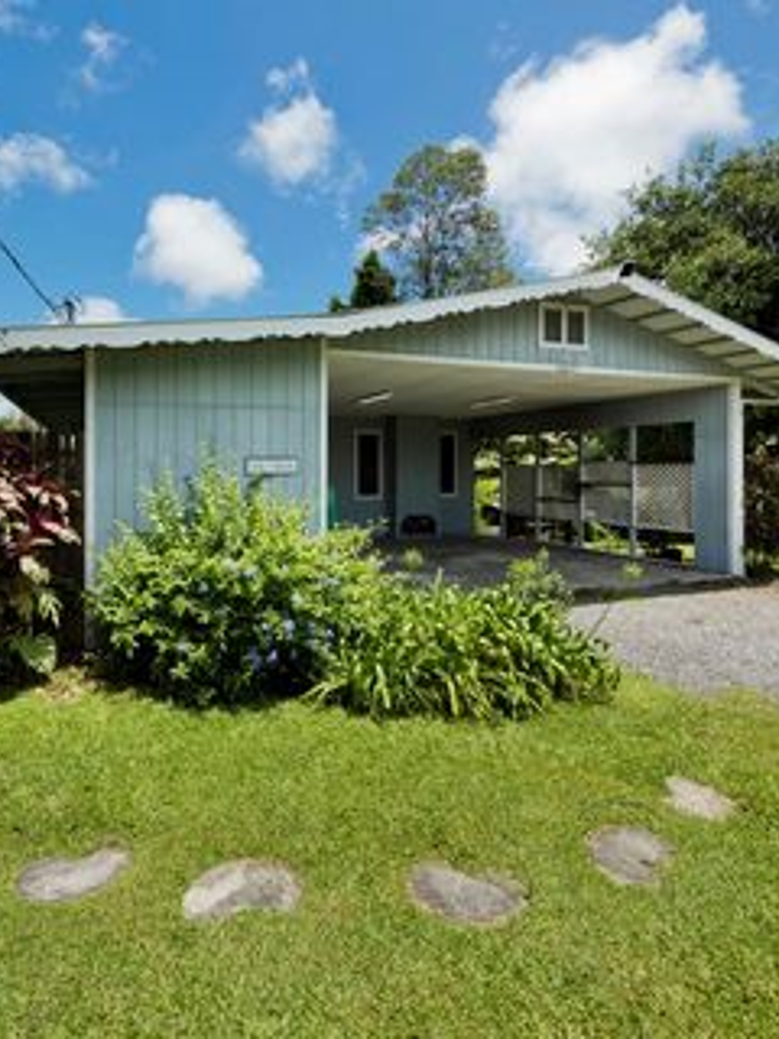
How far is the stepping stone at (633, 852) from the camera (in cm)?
318.2
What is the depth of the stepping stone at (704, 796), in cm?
368.3
